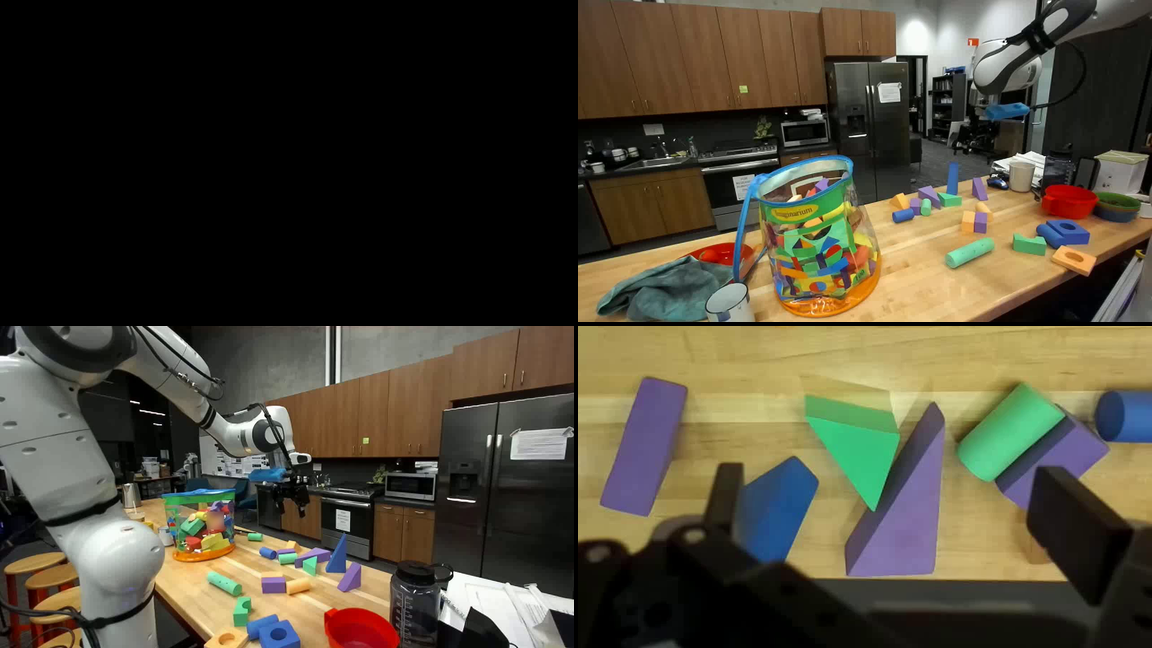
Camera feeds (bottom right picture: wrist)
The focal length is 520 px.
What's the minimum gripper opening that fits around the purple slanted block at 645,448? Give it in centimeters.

4.0 cm wide.

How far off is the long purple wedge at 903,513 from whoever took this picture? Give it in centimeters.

Approximately 41.9 cm.

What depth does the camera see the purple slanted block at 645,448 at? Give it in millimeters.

I'd estimate 395 mm.

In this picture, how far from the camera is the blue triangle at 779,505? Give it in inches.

16.2 in, roughly.

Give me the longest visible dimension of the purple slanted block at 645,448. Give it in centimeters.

It measures roughly 10.5 cm.

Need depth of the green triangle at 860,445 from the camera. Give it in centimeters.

Roughly 39.3 cm from the viewpoint.

